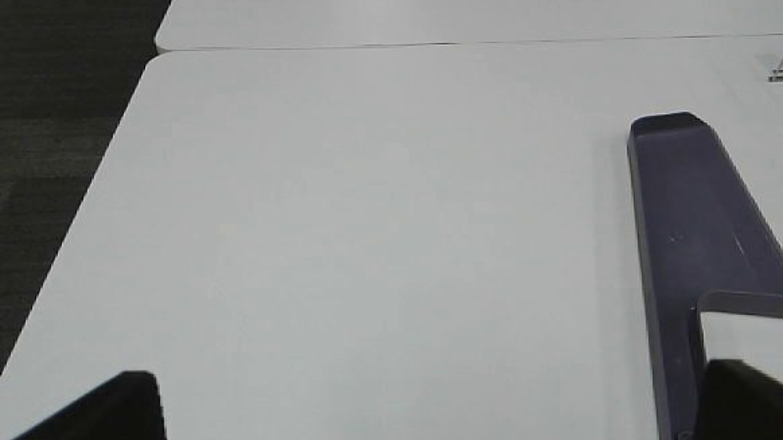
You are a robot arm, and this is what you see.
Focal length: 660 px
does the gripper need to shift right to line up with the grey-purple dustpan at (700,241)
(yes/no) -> Yes.
